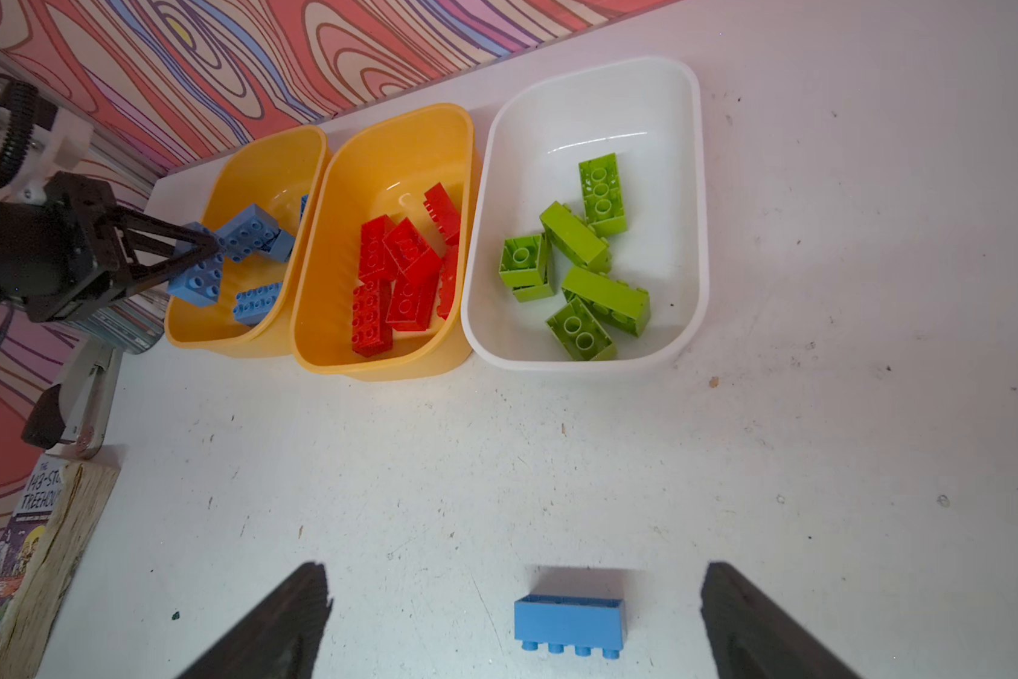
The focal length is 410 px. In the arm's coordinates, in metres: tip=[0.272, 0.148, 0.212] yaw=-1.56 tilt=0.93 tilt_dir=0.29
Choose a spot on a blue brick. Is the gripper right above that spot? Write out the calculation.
Blue brick: at (582, 623)
Where the gripper would land: (613, 557)
Error right in the picture ≈ -0.017 m
Error up in the picture ≈ -0.032 m
Picture right, in the arm's axes = (cos(yaw), sin(yaw)) = (cos(-1.56), sin(-1.56)) = (0.011, -1.000)
Picture up, in the arm's axes = (-sin(yaw), cos(yaw)) = (1.000, 0.011)
Move = error right × picture right + error up × picture up = -0.017 × (0.011, -1.000) + (-0.032) × (1.000, 0.011) = (-0.032, 0.017) m
New position = tip + move = (0.272, 0.148) + (-0.032, 0.017) = (0.240, 0.165) m
Length of the move = √((-0.032)² + 0.017²) = 0.036 m
Lined up (within 0.02 m)? 0.036 ≥ 0.02, so no
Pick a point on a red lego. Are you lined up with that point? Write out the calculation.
Red lego: at (418, 260)
Where the gripper would land: (613, 557)
Error right in the picture ≈ -0.131 m
Error up in the picture ≈ 0.210 m
Picture right, in the arm's axes = (cos(yaw), sin(yaw)) = (cos(-1.56), sin(-1.56)) = (0.011, -1.000)
Picture up, in the arm's axes = (-sin(yaw), cos(yaw)) = (1.000, 0.011)
Move = error right × picture right + error up × picture up = -0.131 × (0.011, -1.000) + 0.210 × (1.000, 0.011) = (0.209, 0.133) m
New position = tip + move = (0.272, 0.148) + (0.209, 0.133) = (0.481, 0.281) m
Length of the move = √(0.209² + 0.133²) = 0.248 m
Lined up (within 0.02 m)? 0.248 ≥ 0.02, so no
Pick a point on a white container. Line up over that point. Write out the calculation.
White container: at (627, 109)
Where the gripper would land: (613, 557)
Error right in the picture ≈ 0.051 m
Error up in the picture ≈ 0.330 m
Picture right, in the arm's axes = (cos(yaw), sin(yaw)) = (cos(-1.56), sin(-1.56)) = (0.011, -1.000)
Picture up, in the arm's axes = (-sin(yaw), cos(yaw)) = (1.000, 0.011)
Move = error right × picture right + error up × picture up = 0.051 × (0.011, -1.000) + 0.330 × (1.000, 0.011) = (0.331, -0.047) m
New position = tip + move = (0.272, 0.148) + (0.331, -0.047) = (0.603, 0.101) m
Length of the move = √(0.331² + (-0.047)²) = 0.334 m
Lined up before moving (within 0.02 m)? 0.334 ≥ 0.02, so no
